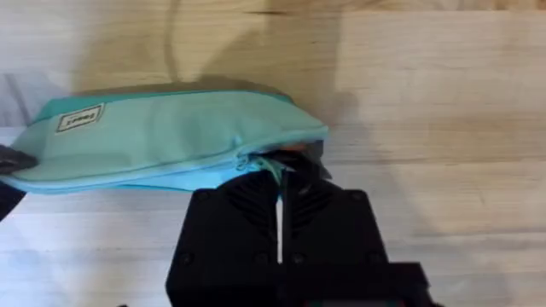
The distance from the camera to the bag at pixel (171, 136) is 20.7 cm.
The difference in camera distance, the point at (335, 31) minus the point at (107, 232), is -6.9 cm.
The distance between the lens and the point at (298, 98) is 27.1 cm.
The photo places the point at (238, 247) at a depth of 12.9 cm.
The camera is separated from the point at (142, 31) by 24.5 cm.
